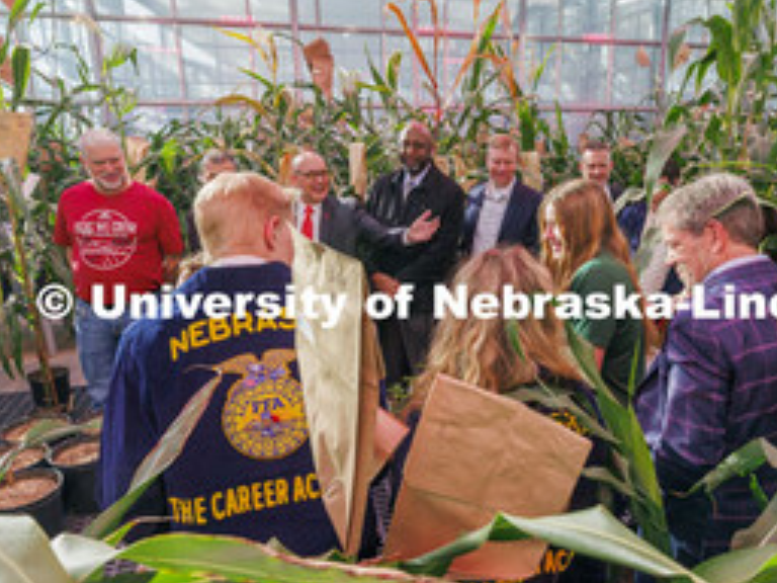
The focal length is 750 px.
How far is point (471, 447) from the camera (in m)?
0.813
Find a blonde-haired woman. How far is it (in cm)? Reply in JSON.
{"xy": [556, 575], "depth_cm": 147.0}
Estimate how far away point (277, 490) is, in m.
1.567
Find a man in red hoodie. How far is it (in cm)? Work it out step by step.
Position in the image: (113, 250)
Edge pixels: (98, 408), (116, 135)
Size in the image = √((116 - 98)² + (408 - 135)²) = 274 px
Actual size ≈ 113.3 cm
Depth = focal length · actual size / size in the image = 750 · 113.3 / 274 = 310.1 cm
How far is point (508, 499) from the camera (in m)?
0.838
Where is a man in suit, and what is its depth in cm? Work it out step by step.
Position in the image: (732, 368)
Edge pixels: (723, 551), (736, 177)
Size in the image = √((736 - 723)² + (551 - 177)²) = 374 px
Actual size ≈ 82.8 cm
Depth = focal length · actual size / size in the image = 750 · 82.8 / 374 = 166.0 cm
